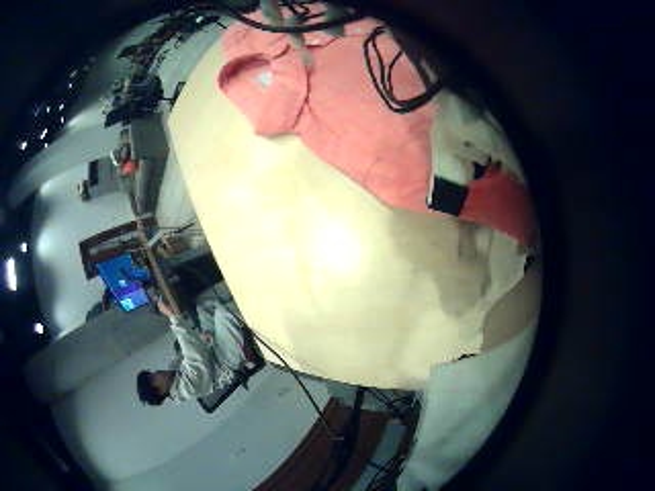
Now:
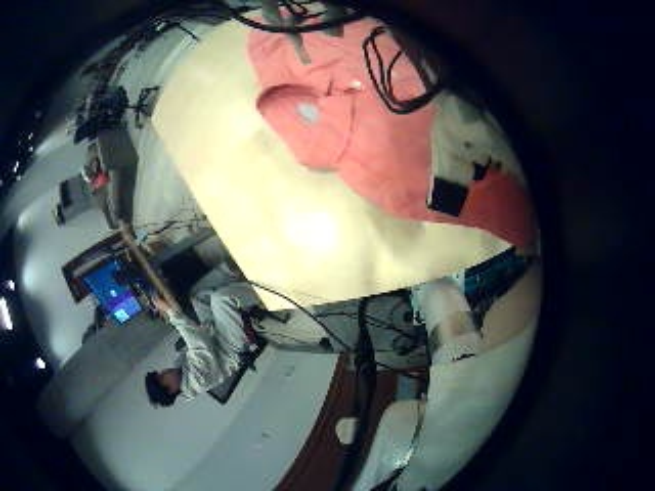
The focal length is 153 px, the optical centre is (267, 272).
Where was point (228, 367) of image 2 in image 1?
[220, 380]
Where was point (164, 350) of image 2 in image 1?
[164, 345]
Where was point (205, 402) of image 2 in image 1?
[192, 408]
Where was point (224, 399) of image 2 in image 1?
[211, 409]
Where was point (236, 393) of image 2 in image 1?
[223, 406]
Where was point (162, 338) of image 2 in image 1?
[164, 334]
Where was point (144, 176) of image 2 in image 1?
[171, 172]
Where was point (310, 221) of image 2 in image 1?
[322, 304]
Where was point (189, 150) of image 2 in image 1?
[196, 172]
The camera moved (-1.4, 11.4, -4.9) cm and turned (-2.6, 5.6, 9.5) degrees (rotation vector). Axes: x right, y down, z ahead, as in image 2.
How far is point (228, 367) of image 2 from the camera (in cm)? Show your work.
In image 1: (220, 380)
Lens distortion: too large to triangulate
Depth ≈ 102.4 cm
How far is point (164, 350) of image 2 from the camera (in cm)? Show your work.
In image 1: (164, 345)
Lens distortion: too large to triangulate
Depth ≈ 174.1 cm
